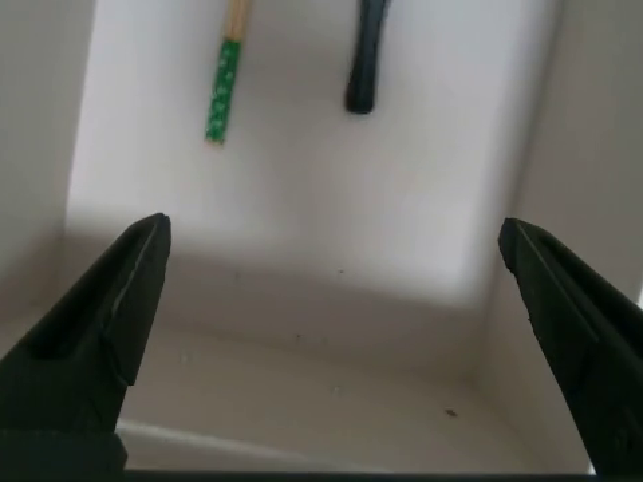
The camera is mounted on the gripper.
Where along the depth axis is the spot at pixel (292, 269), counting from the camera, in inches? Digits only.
13.0
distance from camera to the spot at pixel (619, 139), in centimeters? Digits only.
23.5
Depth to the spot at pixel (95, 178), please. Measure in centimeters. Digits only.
31.6
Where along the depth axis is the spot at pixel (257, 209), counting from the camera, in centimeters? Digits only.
32.4
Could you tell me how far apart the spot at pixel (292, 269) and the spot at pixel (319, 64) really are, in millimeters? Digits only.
152
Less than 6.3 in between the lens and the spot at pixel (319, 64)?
no
